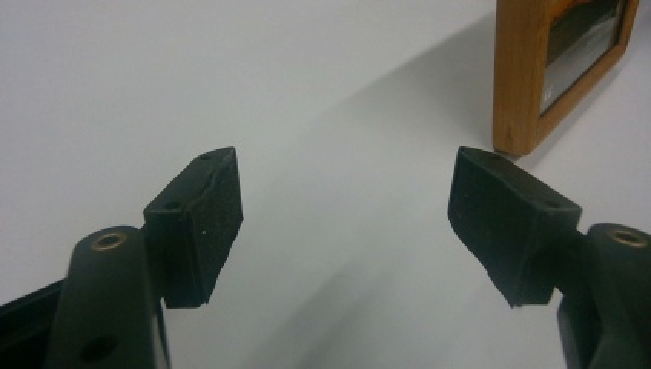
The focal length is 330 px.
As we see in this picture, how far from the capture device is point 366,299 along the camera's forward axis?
0.139 metres

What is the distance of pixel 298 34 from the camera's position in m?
0.275

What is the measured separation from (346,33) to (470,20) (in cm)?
12.8

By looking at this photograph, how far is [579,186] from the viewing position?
188 mm

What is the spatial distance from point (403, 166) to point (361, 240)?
2.17 inches

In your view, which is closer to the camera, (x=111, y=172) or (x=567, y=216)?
(x=567, y=216)

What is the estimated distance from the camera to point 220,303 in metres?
0.133

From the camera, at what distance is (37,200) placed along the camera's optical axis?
15.6 cm

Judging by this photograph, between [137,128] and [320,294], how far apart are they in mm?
143

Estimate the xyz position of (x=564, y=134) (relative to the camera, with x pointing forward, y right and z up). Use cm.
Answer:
(21.5, 15.7, 3.2)

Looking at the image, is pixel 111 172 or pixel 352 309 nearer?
pixel 352 309

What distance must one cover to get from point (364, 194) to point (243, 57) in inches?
5.83

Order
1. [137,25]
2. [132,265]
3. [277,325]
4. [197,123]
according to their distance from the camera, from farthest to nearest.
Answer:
[137,25] → [197,123] → [277,325] → [132,265]

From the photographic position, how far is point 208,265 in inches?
3.21

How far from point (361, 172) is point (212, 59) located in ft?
0.479

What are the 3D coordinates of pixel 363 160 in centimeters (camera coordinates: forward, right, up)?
(18.9, 2.2, 1.3)

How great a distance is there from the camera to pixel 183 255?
0.075 meters

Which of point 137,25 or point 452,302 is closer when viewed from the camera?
point 452,302

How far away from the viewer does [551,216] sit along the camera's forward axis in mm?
70

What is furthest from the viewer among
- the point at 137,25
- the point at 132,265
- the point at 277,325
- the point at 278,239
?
the point at 137,25

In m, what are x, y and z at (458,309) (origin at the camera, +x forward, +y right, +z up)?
(0.139, 0.057, -0.053)

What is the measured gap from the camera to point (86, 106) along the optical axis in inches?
7.90

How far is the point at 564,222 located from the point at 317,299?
9.4cm
